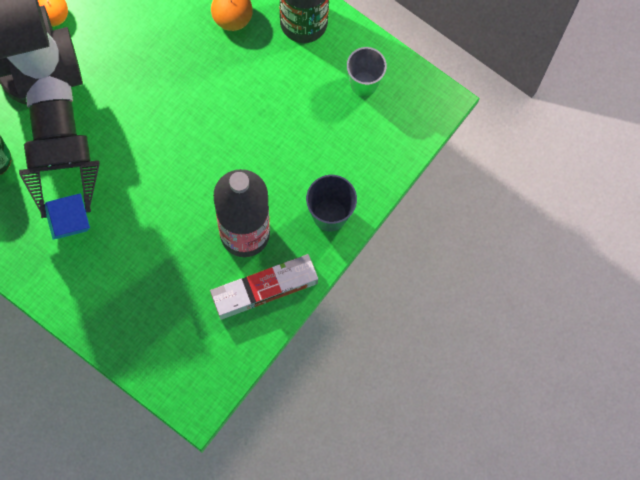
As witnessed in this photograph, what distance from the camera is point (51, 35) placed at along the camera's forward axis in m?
2.459

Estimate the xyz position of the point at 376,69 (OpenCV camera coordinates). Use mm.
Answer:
(101, -304, 2611)

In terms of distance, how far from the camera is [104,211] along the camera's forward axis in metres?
2.570

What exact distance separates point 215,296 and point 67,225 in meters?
0.277

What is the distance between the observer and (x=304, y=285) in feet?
8.258

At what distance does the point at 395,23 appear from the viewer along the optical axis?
347.4cm

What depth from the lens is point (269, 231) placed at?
2.537m

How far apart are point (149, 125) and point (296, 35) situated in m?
0.309

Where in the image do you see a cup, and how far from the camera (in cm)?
(365,70), 263.7 cm

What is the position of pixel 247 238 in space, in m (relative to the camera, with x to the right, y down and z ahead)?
(-0.120, -0.002, 2.432)

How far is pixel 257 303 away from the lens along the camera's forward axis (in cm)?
251.2

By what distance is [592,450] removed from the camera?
3226mm

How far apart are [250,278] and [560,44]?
4.254ft

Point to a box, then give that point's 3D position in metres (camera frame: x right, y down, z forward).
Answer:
(264, 286), at (-0.095, 0.080, 2.504)

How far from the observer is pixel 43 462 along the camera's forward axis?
10.477ft

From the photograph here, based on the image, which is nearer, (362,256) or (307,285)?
(307,285)

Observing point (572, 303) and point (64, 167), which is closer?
point (64, 167)

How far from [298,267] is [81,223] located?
0.375 meters

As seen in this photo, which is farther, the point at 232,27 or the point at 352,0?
the point at 352,0
